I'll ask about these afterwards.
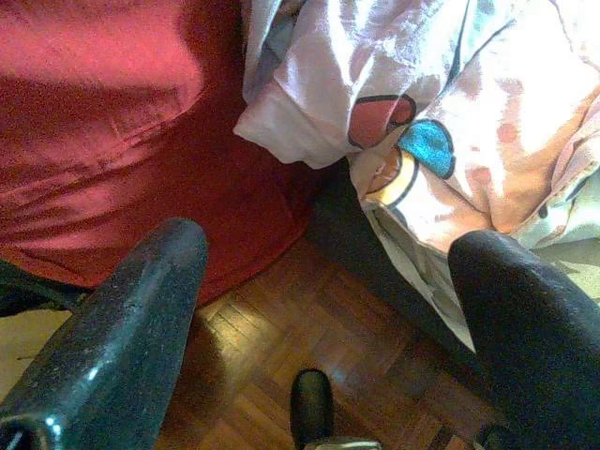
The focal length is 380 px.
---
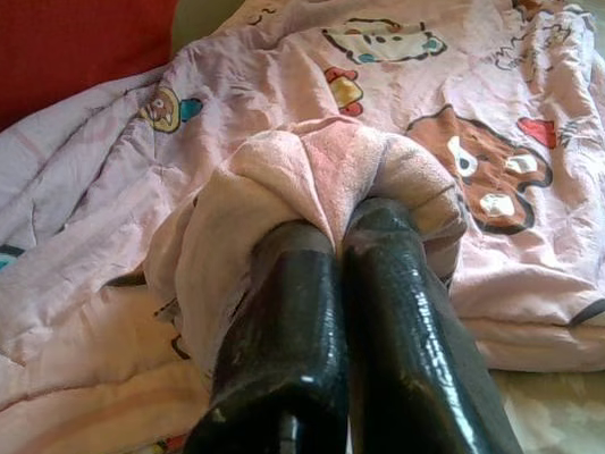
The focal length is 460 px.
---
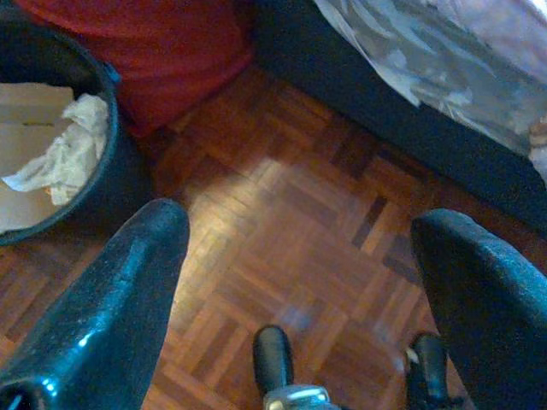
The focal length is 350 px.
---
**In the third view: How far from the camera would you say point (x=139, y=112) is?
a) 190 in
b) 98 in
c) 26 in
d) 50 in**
c)

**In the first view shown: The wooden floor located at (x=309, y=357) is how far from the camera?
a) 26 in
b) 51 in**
a)

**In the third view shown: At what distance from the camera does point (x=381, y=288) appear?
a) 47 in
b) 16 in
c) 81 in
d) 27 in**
d)

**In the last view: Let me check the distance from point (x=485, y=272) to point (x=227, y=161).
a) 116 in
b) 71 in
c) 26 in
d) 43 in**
c)

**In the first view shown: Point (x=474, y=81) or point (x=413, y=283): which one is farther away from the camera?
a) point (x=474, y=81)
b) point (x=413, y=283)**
b)

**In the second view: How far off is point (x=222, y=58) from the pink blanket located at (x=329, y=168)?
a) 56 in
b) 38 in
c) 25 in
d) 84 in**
c)

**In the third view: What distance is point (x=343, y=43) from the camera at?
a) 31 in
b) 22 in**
b)

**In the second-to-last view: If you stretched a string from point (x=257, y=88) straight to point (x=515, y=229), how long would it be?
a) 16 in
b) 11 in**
a)

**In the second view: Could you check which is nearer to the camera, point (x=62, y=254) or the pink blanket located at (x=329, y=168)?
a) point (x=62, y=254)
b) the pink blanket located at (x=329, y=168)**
b)

